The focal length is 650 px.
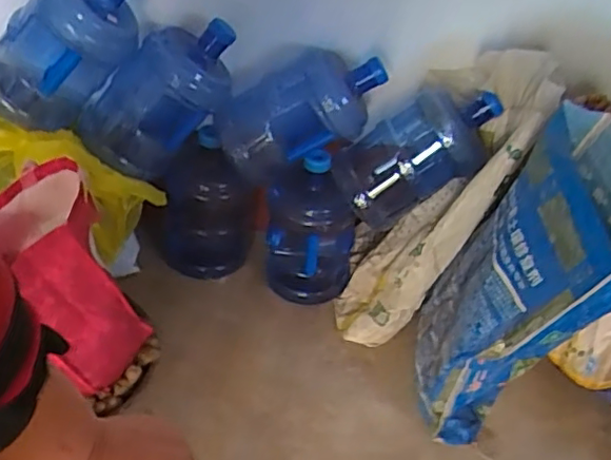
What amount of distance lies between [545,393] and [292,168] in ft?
2.37

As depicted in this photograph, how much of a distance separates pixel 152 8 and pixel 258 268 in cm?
58.5

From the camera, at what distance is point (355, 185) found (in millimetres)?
1325

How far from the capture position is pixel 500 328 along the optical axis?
1025 millimetres

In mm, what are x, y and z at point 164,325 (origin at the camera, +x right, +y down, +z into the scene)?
(-288, 195, 1326)

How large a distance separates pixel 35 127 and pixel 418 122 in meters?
0.75

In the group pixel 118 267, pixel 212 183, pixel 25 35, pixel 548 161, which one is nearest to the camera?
pixel 548 161

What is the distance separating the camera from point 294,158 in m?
1.30

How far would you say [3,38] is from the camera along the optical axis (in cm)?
122.2

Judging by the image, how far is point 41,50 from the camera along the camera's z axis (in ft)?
3.84

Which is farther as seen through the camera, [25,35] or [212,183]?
[212,183]

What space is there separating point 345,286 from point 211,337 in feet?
1.02

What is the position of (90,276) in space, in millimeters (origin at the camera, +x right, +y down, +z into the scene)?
(-338, 73, 1015)

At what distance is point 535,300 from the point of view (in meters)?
0.98

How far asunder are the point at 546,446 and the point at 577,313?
441 mm

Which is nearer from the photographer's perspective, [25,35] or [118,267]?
[25,35]

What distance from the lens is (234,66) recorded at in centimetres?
146.9

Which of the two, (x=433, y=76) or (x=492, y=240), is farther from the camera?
(x=433, y=76)

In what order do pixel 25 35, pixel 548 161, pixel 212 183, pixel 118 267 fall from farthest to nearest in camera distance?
pixel 118 267 → pixel 212 183 → pixel 25 35 → pixel 548 161

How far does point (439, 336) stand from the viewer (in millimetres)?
1223

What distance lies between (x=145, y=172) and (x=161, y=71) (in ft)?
0.73

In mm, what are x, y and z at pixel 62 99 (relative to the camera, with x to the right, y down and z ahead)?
(-470, -252, 1252)

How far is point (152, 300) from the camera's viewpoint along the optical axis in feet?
4.43
